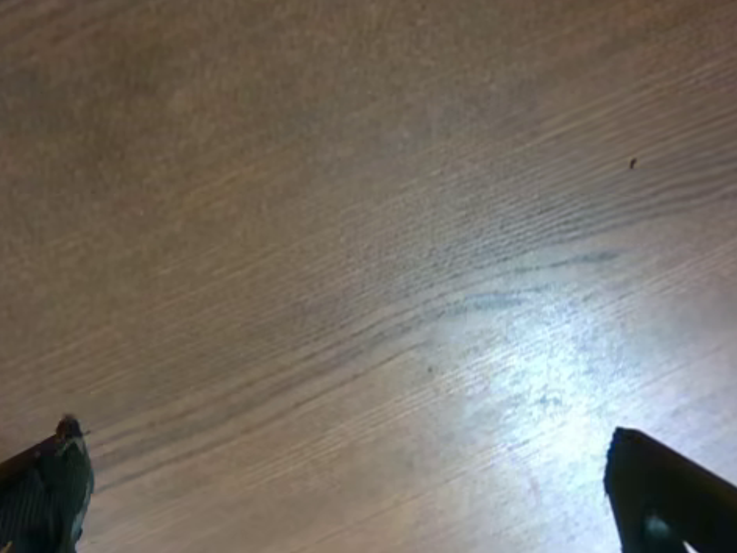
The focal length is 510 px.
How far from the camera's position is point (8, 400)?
0.195 metres

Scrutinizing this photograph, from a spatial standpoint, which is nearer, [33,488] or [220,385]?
[33,488]

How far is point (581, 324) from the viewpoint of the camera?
9.81 inches

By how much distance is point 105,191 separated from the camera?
184 mm

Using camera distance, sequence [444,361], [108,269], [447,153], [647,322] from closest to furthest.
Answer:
[108,269], [447,153], [444,361], [647,322]

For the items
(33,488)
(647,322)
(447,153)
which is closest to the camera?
(33,488)

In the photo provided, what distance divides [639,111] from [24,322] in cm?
27.1

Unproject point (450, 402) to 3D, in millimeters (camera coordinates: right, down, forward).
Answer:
(38, 60, 243)

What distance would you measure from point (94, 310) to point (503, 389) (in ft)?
0.611

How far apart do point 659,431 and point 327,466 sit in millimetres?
179

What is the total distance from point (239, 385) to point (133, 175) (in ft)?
0.315

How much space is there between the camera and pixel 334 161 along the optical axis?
20.2 centimetres

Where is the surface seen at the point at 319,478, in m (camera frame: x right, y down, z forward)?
(-0.023, 0.095, 0.237)

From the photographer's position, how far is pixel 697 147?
23.9 cm

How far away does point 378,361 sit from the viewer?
229 mm

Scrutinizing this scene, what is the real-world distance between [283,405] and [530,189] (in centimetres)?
14.4

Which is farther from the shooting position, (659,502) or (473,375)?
(473,375)

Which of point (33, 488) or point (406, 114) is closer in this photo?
point (33, 488)

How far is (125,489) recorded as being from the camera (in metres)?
0.216

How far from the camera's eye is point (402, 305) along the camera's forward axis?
0.736 ft

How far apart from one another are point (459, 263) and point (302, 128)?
89 millimetres

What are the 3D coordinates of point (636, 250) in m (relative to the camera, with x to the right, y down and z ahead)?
(0.125, -0.012, 0.245)

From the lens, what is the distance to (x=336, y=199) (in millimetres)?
206
